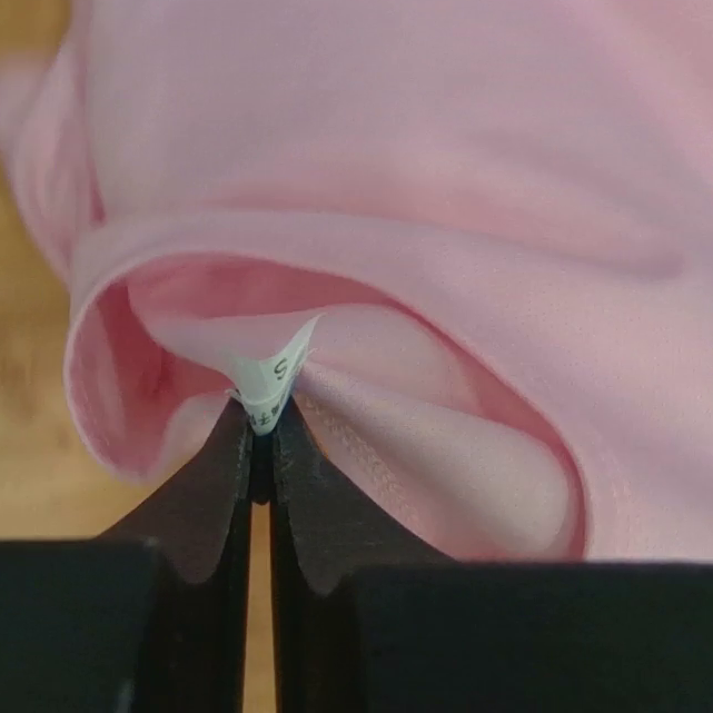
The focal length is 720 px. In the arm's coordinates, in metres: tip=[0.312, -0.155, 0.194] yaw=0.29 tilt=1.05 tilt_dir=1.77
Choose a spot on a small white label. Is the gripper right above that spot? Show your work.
Small white label: pixel (259, 388)
Where the gripper would land: (202, 427)
Gap right in the picture ~ -0.003 m
Gap up in the picture ~ 0.003 m
Picture right, in the arm's axes = (cos(yaw), sin(yaw)) = (cos(0.29), sin(0.29)) = (0.958, 0.286)
Picture up, in the arm's axes = (-sin(yaw), cos(yaw)) = (-0.286, 0.958)
Move = gap right * picture right + gap up * picture up = -0.003 * (0.958, 0.286) + 0.003 * (-0.286, 0.958) = (-0.004, 0.002) m
New position = tip + move = (0.312, -0.155) + (-0.004, 0.002) = (0.308, -0.153) m
Distance to move = sqrt((-0.004)**2 + 0.002**2) = 0.004 m
Lined up (within 0.02 m)? 0.004 < 0.02, so yes
